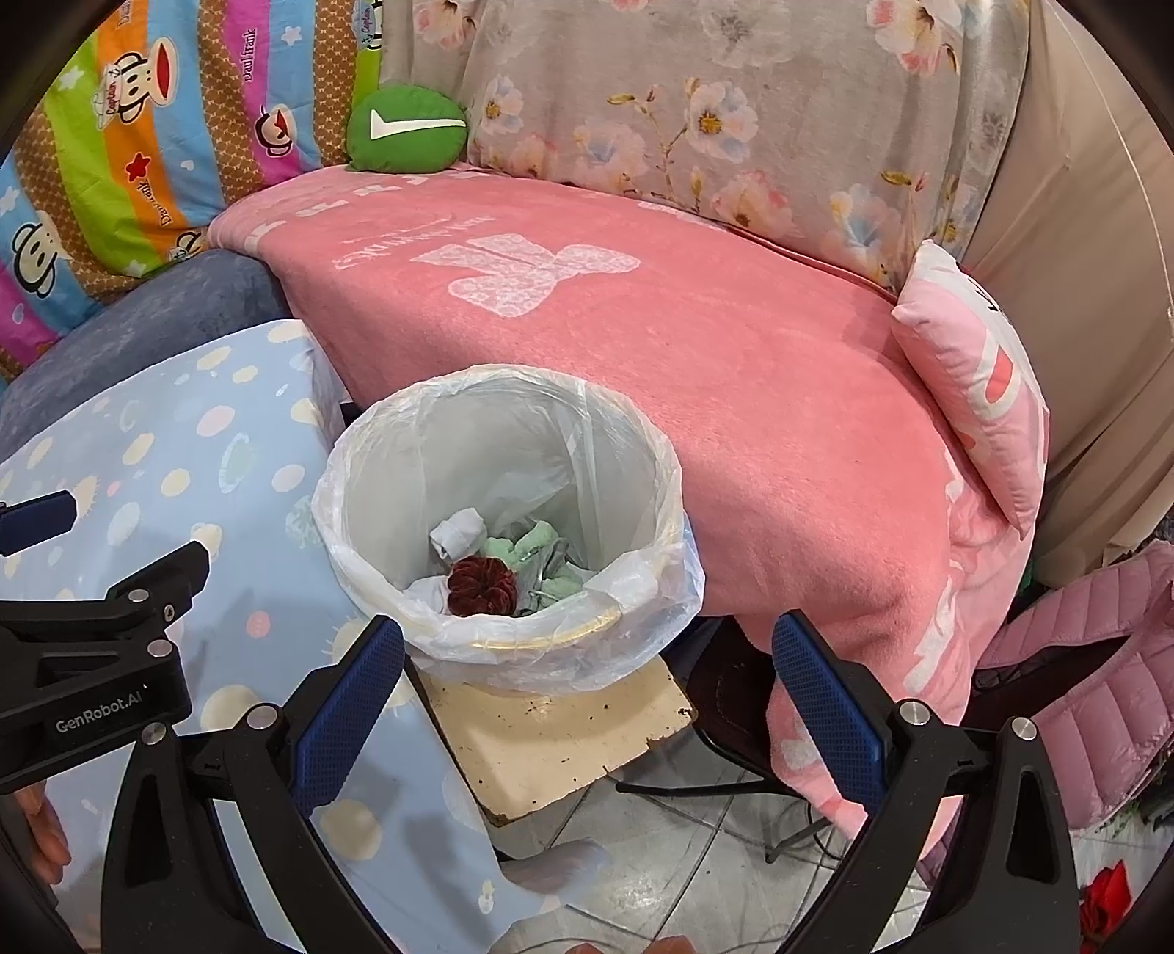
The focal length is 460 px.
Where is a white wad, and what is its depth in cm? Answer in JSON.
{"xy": [456, 533], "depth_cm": 44.1}
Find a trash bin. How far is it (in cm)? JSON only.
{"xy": [505, 644], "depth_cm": 23.9}
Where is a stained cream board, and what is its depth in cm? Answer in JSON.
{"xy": [557, 742], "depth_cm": 43.0}
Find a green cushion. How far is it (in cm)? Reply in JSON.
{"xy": [406, 127], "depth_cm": 85.6}
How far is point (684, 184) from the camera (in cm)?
79.6
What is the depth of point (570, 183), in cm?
94.1
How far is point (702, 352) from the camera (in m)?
0.438
